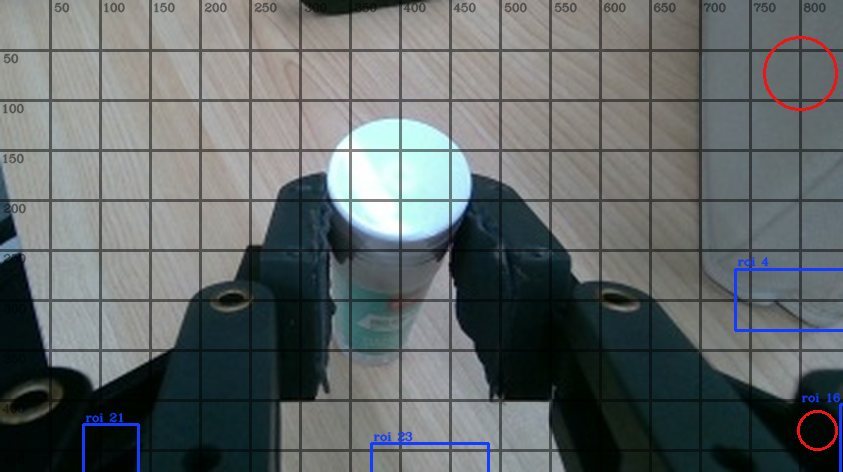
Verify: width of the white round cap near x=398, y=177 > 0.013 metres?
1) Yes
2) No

1

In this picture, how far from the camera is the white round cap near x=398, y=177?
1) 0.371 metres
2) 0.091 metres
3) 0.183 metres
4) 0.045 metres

2

